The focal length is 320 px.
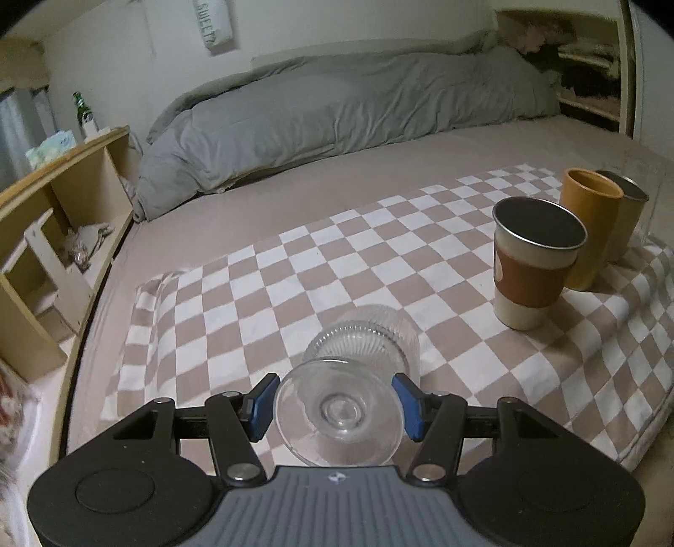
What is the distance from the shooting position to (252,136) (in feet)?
2.74

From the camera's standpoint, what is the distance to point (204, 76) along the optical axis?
3.062ft

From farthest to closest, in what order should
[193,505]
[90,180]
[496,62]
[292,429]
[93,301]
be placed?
[496,62] > [90,180] > [93,301] > [292,429] > [193,505]

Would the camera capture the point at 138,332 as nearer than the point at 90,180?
Yes

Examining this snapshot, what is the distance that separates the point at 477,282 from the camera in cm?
31.6

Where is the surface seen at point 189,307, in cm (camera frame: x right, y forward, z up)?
(-18.4, 36.6, -0.1)

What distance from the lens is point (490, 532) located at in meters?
0.04

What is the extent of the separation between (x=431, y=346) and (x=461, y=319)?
0.04 m

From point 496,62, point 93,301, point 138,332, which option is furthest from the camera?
point 496,62

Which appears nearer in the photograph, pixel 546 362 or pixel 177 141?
pixel 546 362

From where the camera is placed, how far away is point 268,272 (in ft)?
1.28

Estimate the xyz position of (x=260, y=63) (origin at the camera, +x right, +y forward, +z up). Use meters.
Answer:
(-0.311, 0.977, 0.998)

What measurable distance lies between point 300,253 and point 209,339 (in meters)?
0.16

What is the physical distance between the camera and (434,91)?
3.212 feet

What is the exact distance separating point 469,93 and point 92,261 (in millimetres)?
1441

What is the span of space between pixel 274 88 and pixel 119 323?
3.076 ft

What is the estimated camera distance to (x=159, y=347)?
1.102 feet

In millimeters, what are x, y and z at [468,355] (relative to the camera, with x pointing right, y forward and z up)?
(115, 256, -42)

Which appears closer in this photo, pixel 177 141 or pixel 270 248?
pixel 270 248

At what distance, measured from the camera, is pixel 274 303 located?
34.6cm

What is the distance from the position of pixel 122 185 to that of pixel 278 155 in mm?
538

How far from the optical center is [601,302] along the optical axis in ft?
0.85

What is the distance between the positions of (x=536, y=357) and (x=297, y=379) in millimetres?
220
